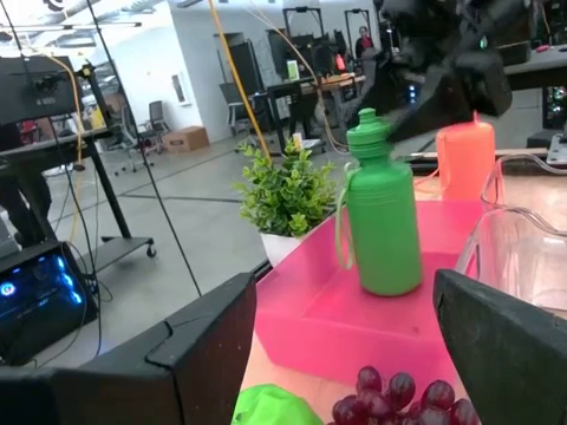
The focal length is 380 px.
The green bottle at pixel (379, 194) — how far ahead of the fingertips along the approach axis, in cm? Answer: Something like 26.7 centimeters.
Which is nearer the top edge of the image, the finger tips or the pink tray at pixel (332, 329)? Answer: The finger tips are nearer the top of the image than the pink tray at pixel (332, 329).
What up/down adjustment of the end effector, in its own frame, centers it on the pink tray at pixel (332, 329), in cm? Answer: You'd move 13.0 centimeters down.
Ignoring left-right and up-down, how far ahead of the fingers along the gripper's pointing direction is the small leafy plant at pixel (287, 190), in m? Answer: Approximately 0.333 meters.
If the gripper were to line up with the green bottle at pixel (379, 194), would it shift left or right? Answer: I'm going with right.
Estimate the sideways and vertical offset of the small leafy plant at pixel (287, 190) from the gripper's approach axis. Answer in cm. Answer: Shift 3.5 centimeters left and 6.8 centimeters down.
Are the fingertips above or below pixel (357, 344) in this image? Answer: The fingertips appear above pixel (357, 344) in the image.
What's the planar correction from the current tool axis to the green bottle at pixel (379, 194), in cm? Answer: Go 6.0 centimeters right and 5.3 centimeters down.
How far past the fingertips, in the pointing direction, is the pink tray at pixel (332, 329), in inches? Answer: About 6.1 inches along the axis.
